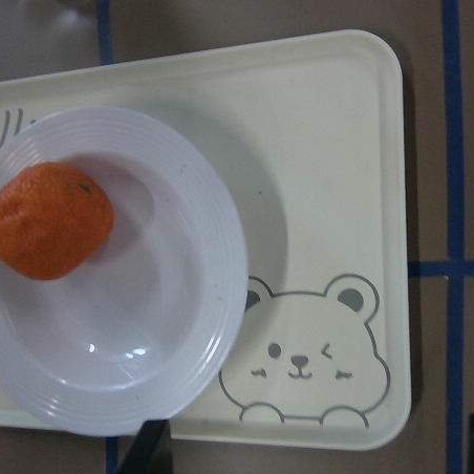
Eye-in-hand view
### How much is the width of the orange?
7.5 centimeters

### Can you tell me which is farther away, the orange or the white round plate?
The white round plate

